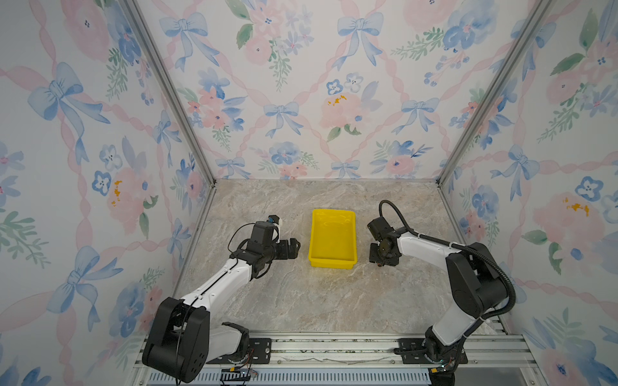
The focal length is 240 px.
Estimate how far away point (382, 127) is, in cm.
103.3
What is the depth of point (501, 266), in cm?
87.2
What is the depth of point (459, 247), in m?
0.529
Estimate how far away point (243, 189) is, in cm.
118.8
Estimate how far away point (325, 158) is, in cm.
115.7
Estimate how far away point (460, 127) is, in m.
1.024
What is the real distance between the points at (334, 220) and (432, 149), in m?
0.566
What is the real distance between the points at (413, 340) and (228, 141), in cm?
106.0
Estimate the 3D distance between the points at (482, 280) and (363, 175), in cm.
82.6
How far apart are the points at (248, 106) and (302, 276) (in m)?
0.701
